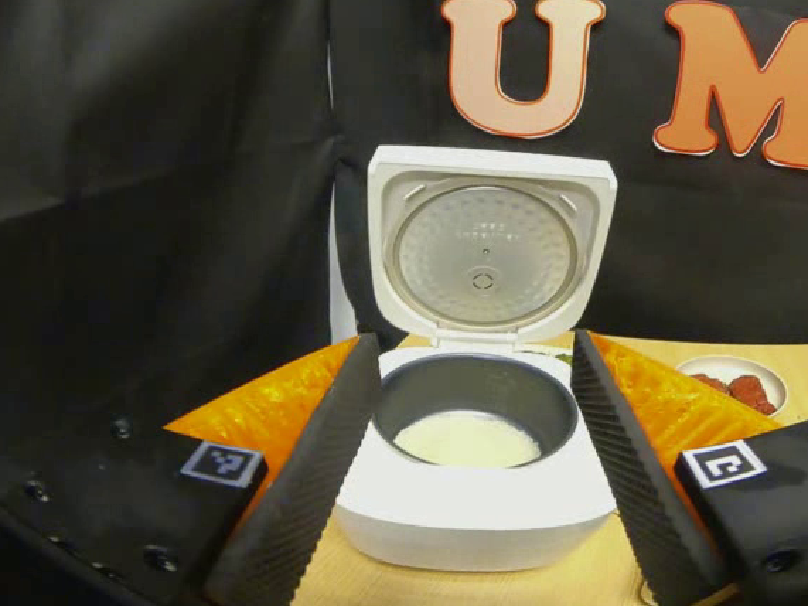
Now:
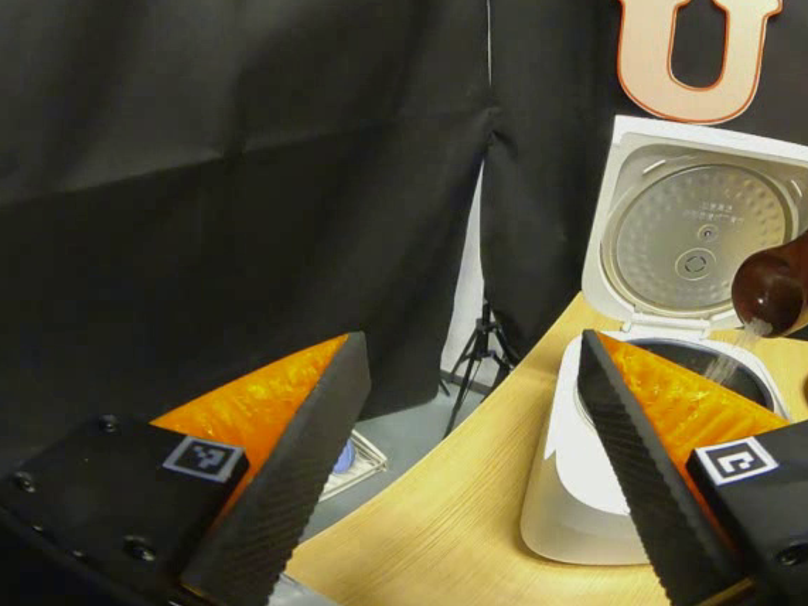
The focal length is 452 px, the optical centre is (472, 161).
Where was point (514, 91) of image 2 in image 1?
[355, 116]
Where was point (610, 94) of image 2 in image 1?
[448, 114]
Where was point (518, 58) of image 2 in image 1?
[357, 84]
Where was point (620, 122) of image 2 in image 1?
[379, 153]
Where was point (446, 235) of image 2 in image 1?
[305, 260]
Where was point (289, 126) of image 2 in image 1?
[124, 170]
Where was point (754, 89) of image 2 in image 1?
[581, 99]
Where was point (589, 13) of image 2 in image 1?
[425, 34]
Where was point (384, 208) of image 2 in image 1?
[231, 240]
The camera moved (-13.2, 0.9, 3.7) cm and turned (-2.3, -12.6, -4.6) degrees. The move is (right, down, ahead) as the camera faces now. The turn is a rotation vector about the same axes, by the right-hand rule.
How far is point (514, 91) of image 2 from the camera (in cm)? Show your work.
Same point in image 1: (355, 116)
Lens distortion: too large to triangulate
Depth by eye ~ 104.9 cm
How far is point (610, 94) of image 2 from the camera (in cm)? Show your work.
Same point in image 1: (448, 114)
Lens distortion: too large to triangulate
Depth by eye ~ 94.6 cm
